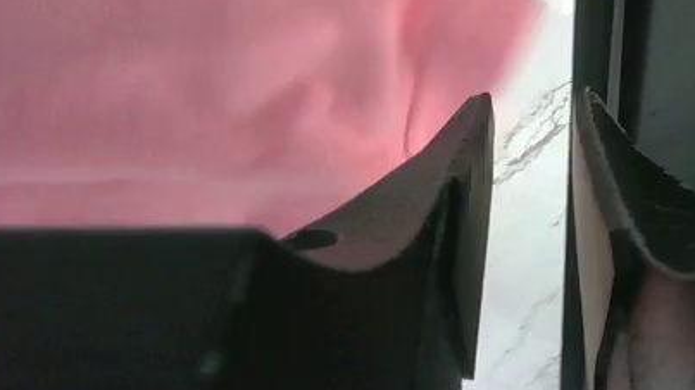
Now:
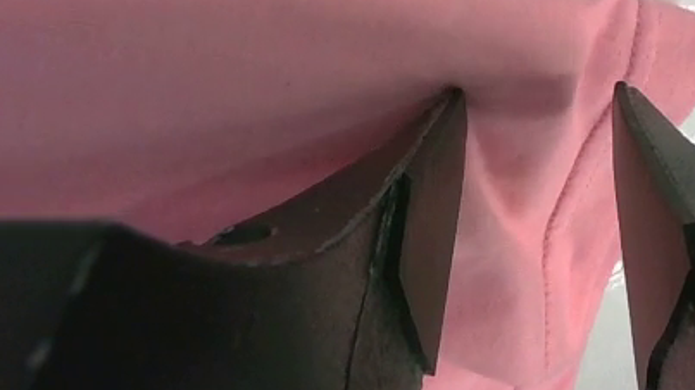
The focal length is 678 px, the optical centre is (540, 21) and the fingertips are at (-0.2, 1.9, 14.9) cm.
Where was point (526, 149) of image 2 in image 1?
[363, 81]
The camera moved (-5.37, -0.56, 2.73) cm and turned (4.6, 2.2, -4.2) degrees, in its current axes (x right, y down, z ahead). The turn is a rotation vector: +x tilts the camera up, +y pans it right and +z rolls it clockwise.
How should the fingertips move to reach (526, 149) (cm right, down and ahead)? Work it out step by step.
Match in image 1: (363, 81)
Lens distortion: small
With the camera's turn undone = (363, 81) rotated by (-4.6, -2.2, 4.2) degrees = (327, 123)
Disparity in x = 327 - 526 = -199 px
Pixels from centre = 327 - 540 = -213 px
Depth = (focal length * move right - pixels from centre * move ahead) / disparity = (678 * (-5.37) - (-213) * 2.73) / (-199) = (-3640.86 - (-581.49)) / (-199) = -3059.37 / (-199) = 15.4 cm
Right of the camera = (x - centre x) * depth / focal length = (526 - 540) * 15.4 / 678 = -0.3 cm
Down from the camera = (y - centre y) * depth / focal length = (149 - 21) * 15.4 / 678 = 2.9 cm
From the fingertips = (right, down, depth) - fingertips = (-0.3, 2.9, 15.4) - (-0.2, 1.9, 14.9) = (-0.1, 1.0, 0.5) cm
Between the fingers? maybe
